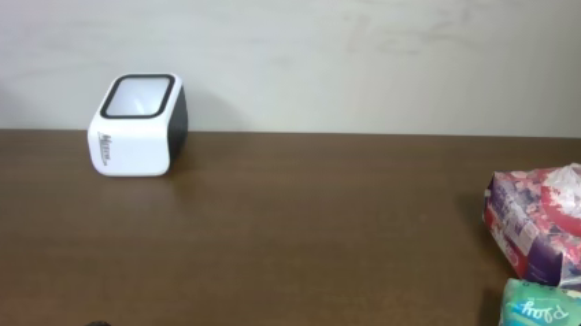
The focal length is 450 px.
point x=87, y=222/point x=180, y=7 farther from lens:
point x=180, y=7
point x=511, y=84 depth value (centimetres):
55.8
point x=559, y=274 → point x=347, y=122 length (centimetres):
36.8
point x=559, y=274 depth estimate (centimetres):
29.2
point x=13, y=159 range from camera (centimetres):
59.1
